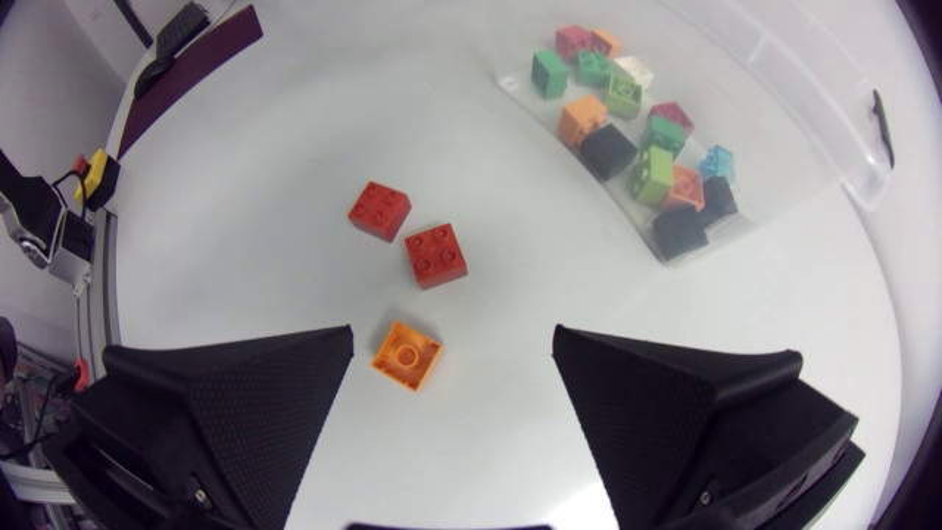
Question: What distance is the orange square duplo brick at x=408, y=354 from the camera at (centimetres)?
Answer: 18.9 cm.

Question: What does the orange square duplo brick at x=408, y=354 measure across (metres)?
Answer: 0.033 m.

